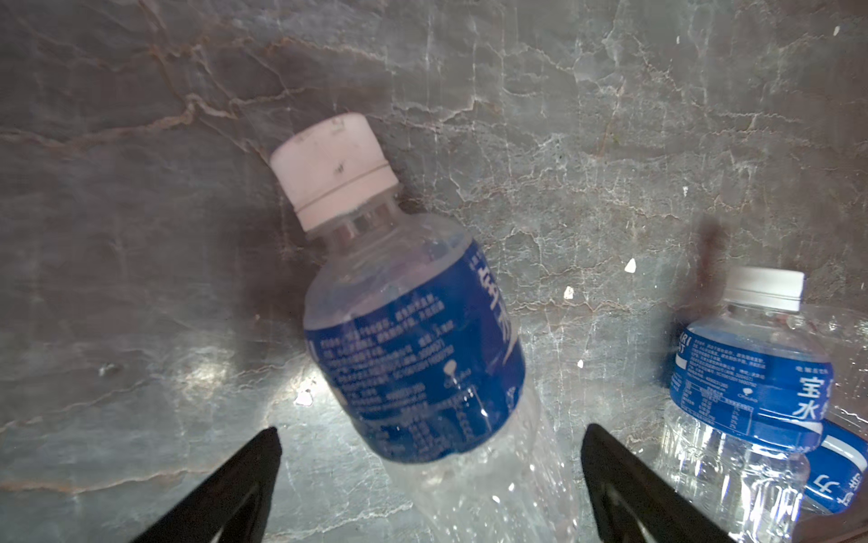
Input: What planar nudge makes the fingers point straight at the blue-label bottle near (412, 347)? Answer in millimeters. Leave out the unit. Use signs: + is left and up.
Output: (4, 38)
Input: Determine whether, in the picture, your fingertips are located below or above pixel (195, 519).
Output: above
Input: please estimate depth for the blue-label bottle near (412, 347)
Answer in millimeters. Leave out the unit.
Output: 75
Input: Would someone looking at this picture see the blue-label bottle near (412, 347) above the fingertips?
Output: yes
